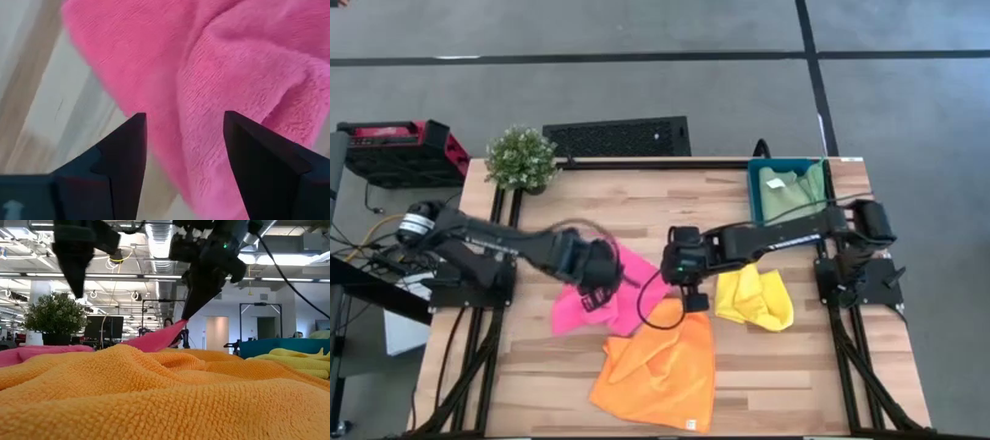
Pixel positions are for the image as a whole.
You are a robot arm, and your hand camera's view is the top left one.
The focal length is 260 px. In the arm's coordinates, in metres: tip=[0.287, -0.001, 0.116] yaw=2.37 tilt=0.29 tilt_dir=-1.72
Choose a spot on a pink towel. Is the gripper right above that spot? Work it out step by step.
Pink towel: pixel (254, 36)
Spot straight below the gripper: (194, 86)
Offset right in the image: about 0.047 m
Offset up in the image: about 0.042 m
Image right, in the arm's axes = (cos(yaw), sin(yaw)) = (cos(2.37), sin(2.37)) = (-0.717, 0.697)
Image up, in the arm's axes = (-sin(yaw), cos(yaw)) = (-0.697, -0.717)
Move = offset right * image right + offset up * image up = 0.047 * (-0.717, 0.697) + 0.042 * (-0.697, -0.717) = (-0.063, 0.003) m
New position = tip + move = (0.287, -0.001) + (-0.063, 0.003) = (0.224, 0.002) m
Length of the move = sqrt((-0.063)^2 + 0.003^2) = 0.063 m
Lined up (within 0.02 m)? 0.063 >= 0.02, so no
